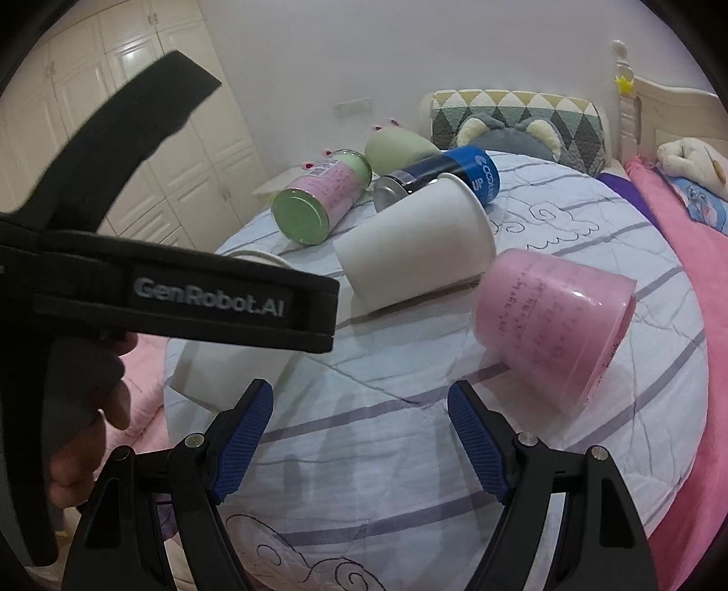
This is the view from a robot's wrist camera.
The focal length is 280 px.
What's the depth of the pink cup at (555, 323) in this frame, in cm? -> 8.3 centimetres from the camera.
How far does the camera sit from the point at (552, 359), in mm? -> About 84 millimetres.
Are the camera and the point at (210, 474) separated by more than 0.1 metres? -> No
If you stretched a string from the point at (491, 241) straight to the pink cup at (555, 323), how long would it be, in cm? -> I'd say 6.9 centimetres.
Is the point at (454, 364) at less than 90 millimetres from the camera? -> No
